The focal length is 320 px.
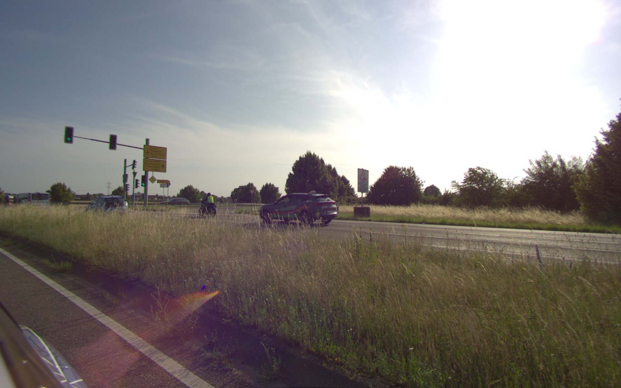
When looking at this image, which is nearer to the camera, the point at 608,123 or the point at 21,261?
the point at 21,261

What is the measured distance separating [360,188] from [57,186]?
72504mm

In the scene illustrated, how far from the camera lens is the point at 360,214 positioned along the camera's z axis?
2205 cm

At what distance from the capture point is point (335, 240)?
25.4 feet

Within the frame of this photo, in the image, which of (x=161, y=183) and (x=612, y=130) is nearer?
(x=612, y=130)

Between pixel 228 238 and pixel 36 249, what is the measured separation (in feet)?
17.9

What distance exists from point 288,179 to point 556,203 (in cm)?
3047

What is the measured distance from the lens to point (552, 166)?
34699mm

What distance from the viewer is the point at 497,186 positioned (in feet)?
107

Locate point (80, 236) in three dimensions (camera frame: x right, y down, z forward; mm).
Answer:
(-6614, 1242, 9489)

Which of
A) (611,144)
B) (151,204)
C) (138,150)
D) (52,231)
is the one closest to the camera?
(52,231)

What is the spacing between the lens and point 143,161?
3380 centimetres

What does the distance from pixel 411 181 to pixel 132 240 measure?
190ft

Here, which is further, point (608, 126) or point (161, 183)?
point (161, 183)

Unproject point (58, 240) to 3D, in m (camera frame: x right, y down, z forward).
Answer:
(-6.66, 1.25, 8.70)

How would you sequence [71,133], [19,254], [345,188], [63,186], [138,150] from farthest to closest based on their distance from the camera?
[63,186], [345,188], [138,150], [71,133], [19,254]

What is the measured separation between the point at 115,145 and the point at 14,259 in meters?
26.9

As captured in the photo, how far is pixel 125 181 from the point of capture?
50283mm

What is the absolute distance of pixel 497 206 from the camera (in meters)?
33.2

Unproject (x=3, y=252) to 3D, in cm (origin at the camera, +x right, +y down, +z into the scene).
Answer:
(-847, 162, 903)

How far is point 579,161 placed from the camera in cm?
3348

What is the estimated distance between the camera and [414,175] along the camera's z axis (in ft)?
202

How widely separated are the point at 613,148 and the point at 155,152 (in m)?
37.7
